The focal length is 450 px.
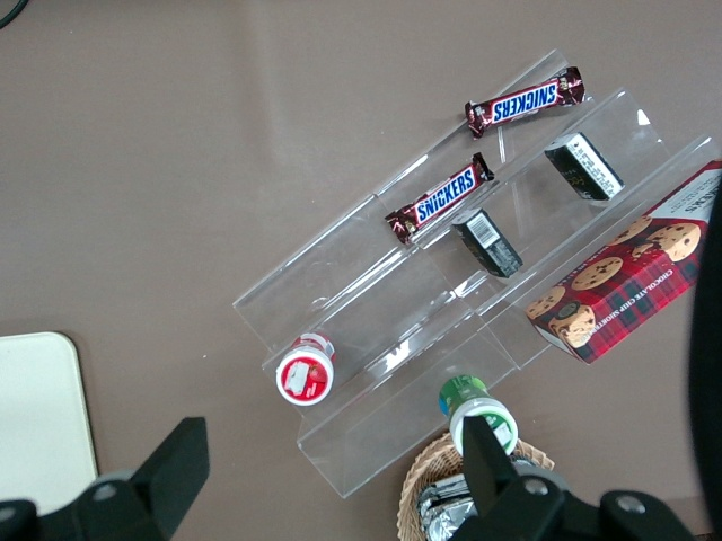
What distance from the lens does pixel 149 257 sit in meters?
0.582

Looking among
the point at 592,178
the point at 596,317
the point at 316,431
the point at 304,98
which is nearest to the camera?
the point at 596,317

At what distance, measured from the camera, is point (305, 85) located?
0.567m

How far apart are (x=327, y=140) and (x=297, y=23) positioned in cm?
14.6

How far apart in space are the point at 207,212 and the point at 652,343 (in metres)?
0.614

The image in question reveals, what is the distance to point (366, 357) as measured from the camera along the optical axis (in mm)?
600

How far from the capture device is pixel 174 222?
1.895ft

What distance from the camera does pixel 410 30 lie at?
56.3cm

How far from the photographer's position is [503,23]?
565mm

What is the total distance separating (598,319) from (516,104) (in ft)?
0.945

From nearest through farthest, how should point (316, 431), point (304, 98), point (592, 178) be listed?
1. point (592, 178)
2. point (316, 431)
3. point (304, 98)

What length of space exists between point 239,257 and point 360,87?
26.8cm

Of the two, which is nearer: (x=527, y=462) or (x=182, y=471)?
(x=182, y=471)

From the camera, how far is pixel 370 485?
0.618 meters

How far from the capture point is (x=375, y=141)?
577 mm

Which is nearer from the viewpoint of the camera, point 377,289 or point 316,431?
point 316,431

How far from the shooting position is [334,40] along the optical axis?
0.560 m

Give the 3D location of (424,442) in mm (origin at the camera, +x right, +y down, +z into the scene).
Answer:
(78, 240, 613)

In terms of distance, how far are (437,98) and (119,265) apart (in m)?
0.462

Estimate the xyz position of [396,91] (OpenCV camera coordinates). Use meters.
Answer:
(0.036, -0.224, 0.571)

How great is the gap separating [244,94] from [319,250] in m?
0.219

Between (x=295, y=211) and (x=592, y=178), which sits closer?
(x=592, y=178)

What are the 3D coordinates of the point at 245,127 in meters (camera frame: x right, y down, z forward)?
(-0.156, -0.178, 0.571)
